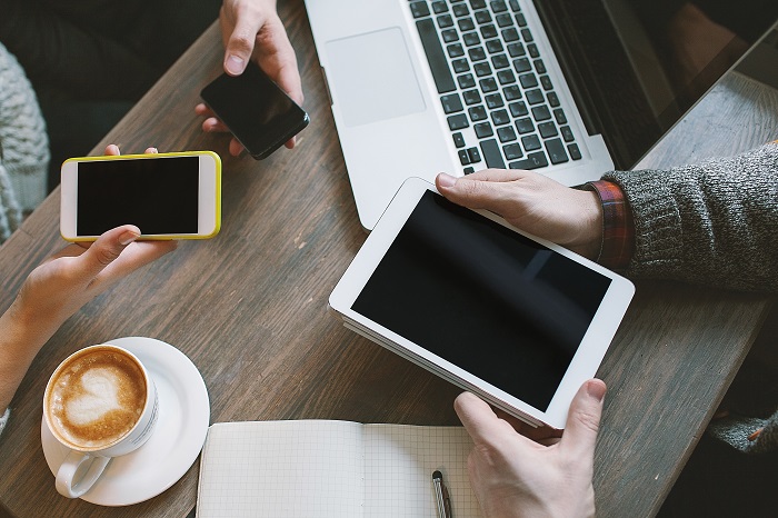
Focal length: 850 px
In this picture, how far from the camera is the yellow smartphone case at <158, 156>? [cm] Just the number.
69.2
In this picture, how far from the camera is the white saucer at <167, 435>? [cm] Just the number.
67.5
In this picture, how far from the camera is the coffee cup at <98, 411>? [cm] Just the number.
63.4
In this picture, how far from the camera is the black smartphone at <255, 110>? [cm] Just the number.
74.2
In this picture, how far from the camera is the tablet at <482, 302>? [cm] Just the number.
66.6
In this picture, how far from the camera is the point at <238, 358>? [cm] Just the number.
70.8
